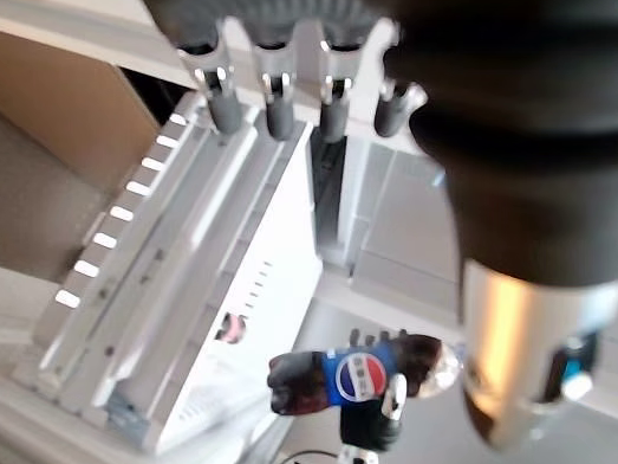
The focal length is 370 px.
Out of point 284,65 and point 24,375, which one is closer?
point 284,65

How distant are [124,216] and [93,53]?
0.159 meters

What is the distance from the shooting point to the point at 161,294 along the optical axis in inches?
13.33

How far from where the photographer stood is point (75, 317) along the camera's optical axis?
33.1cm

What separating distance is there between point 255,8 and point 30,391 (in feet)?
1.159

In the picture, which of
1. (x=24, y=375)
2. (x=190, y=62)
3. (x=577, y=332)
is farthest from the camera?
(x=24, y=375)

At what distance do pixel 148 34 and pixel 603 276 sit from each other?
0.404 m

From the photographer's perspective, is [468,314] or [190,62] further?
[190,62]

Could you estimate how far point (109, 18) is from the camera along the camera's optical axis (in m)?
0.375

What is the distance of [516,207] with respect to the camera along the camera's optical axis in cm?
6.0

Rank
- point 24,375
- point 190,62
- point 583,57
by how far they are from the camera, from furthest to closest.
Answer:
point 24,375
point 190,62
point 583,57

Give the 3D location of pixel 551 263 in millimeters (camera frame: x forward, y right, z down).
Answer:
(63, 42, 5)

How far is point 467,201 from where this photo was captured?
0.067m

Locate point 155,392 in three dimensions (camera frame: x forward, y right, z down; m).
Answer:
(0.296, -0.122, 0.128)

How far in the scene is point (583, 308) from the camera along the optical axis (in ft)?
0.220

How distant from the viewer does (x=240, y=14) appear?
83 mm

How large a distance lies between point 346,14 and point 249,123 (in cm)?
37.8

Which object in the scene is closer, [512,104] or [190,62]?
[512,104]

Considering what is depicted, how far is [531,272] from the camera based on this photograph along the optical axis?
0.066 meters

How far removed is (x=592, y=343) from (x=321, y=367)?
1.273ft

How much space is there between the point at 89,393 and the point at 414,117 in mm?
338

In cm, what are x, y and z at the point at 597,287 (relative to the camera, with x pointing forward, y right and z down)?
(6.4, 5.1, 1.0)

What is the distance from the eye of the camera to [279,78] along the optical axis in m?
0.152
